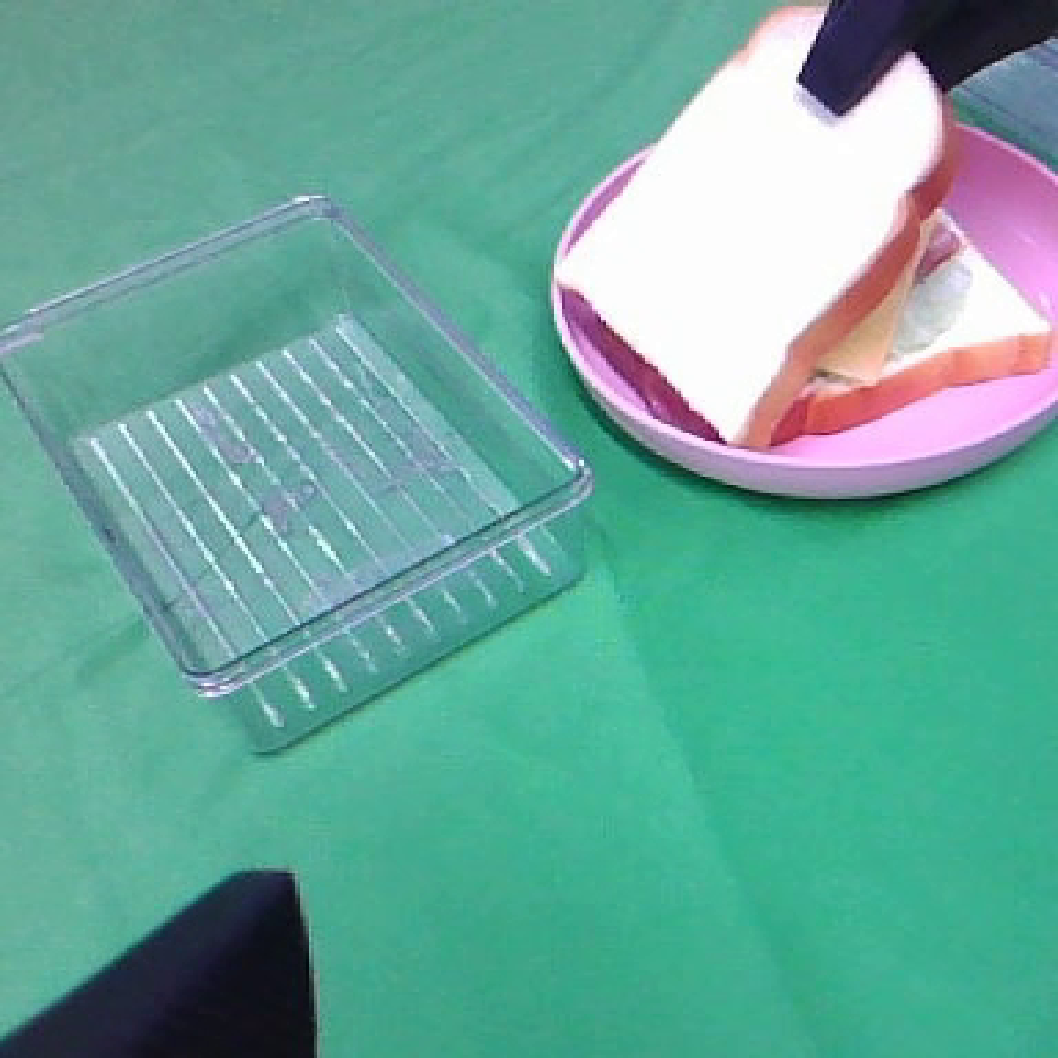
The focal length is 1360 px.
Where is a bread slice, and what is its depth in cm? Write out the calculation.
Position in the image: (767, 221)
Edge pixels: (651, 368), (906, 56)
Size in pixels = sqrt((906 - 651)^2 + (368 - 56)^2) = 403 px
Real size: about 13.3 cm
Distance = focal length * real size / size in pixels = 1360 * 13.3 / 403 = 44.9 cm
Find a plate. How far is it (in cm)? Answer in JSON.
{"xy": [1023, 219], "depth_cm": 54.4}
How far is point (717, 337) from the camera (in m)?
0.475
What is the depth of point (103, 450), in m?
0.506
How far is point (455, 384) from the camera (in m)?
0.487
